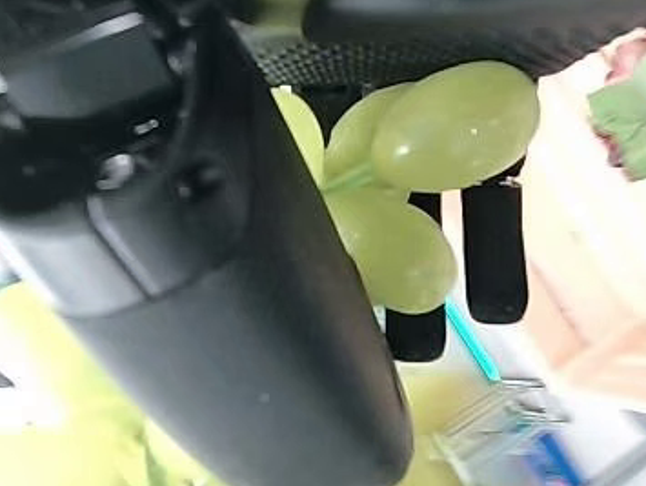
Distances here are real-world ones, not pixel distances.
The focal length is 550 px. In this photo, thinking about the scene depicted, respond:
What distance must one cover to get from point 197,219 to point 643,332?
630 mm

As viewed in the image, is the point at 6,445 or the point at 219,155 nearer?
the point at 219,155

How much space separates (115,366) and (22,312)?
0.160 feet

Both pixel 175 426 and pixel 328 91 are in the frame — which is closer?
pixel 175 426

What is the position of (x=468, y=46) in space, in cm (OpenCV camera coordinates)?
(2.2, -3.0, 8.3)

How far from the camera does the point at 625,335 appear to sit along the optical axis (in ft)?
1.879

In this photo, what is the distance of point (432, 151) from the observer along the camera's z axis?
0.330 ft

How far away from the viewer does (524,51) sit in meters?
0.085

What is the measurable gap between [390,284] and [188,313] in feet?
0.181

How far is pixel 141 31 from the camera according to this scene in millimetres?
53

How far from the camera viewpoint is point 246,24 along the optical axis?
66 millimetres

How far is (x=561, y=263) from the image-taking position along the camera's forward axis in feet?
1.983

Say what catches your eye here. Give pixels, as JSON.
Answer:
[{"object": "grapes", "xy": [421, 170]}]

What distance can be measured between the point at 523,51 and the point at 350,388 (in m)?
0.058

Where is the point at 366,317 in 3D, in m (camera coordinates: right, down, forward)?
(0.007, 0.011, 0.082)

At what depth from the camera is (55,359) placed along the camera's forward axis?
0.103 meters

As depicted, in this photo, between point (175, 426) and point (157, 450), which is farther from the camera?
point (157, 450)

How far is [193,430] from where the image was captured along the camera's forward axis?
73 millimetres
